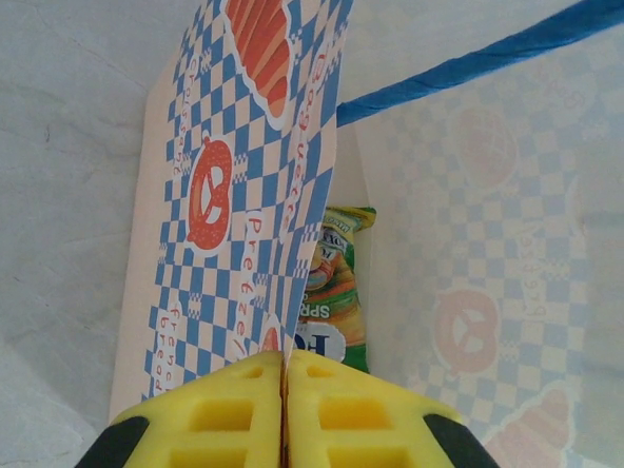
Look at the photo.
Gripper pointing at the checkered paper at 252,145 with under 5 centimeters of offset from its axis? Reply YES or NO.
YES
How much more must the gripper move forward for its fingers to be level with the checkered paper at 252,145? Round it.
0.06 meters
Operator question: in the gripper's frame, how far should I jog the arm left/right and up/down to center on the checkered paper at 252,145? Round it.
left: 0.01 meters / up: 0.03 meters
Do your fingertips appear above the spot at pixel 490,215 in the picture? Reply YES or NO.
NO
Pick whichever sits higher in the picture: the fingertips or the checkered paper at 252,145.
the checkered paper at 252,145
